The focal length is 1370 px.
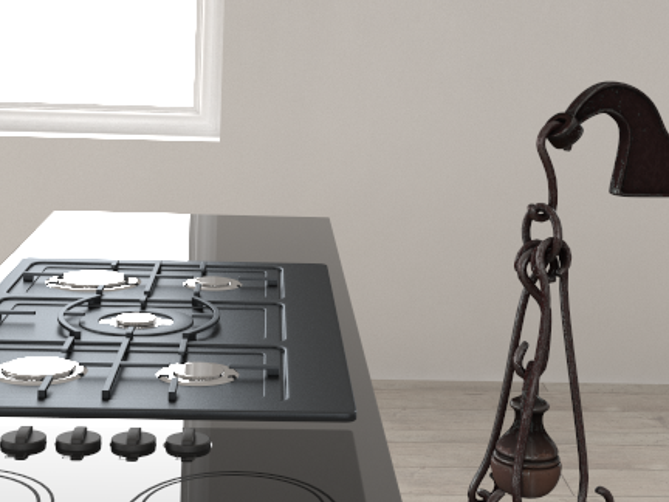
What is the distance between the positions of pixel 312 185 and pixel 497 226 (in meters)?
0.68

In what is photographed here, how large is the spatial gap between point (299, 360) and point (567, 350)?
1.07m

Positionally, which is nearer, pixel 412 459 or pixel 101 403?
pixel 101 403

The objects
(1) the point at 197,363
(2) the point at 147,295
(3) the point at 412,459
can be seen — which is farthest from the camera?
(3) the point at 412,459

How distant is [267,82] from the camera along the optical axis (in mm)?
4810

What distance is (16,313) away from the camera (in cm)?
197

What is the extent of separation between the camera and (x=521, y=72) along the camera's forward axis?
4.85 metres

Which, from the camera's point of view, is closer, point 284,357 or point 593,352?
point 284,357

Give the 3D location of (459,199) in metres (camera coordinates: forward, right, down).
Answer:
(4.92, 0.45, -0.19)

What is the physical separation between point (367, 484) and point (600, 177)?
3691 millimetres

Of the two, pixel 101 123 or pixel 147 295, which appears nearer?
pixel 147 295

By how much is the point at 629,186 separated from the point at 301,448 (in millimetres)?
772

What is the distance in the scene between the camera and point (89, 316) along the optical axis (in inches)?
78.6

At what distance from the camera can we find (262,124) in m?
4.84

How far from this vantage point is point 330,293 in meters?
2.18

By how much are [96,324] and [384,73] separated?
300 centimetres

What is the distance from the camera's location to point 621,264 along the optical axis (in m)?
4.99

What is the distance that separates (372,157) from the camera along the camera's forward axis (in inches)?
192

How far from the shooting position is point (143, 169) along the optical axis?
15.9 ft

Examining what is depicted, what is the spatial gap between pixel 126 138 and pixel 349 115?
79cm

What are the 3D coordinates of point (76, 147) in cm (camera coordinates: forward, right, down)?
(482, -90, -36)

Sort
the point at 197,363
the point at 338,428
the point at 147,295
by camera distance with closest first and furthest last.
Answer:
1. the point at 338,428
2. the point at 197,363
3. the point at 147,295

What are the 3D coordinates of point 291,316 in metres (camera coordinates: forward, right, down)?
(2.02, -0.06, 0.09)
